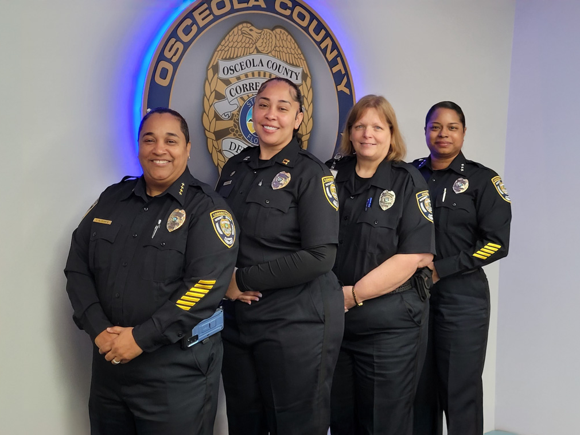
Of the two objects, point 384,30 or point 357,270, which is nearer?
point 357,270

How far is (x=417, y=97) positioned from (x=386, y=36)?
396 mm

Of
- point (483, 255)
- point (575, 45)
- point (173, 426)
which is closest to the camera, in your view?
point (173, 426)

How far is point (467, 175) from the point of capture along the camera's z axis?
9.10ft

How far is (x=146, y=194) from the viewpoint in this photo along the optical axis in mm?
1962

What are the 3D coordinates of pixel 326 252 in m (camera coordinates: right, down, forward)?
(0.12, 0.12, 2.00)

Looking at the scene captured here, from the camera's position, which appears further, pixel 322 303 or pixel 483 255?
pixel 483 255

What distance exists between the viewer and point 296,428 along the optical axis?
2078mm

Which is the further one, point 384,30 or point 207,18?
point 384,30

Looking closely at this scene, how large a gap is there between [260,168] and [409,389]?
1067 millimetres

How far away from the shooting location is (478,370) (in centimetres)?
276

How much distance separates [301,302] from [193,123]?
3.02 feet

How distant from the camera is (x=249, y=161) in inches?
88.6

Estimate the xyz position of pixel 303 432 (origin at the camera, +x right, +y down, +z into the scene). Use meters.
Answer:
(0.05, 0.78, 2.09)

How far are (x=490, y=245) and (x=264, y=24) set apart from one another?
1441 mm

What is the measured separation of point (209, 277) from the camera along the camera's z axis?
1798mm

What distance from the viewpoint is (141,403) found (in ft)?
5.89

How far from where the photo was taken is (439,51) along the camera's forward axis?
3.36 m

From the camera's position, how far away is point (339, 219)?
2.41 meters

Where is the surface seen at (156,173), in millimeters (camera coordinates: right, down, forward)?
(-438, -144, 1902)

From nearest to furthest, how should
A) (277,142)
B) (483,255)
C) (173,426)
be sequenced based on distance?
(173,426) → (277,142) → (483,255)

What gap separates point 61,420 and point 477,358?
1.83 metres

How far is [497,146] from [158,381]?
2.74 m
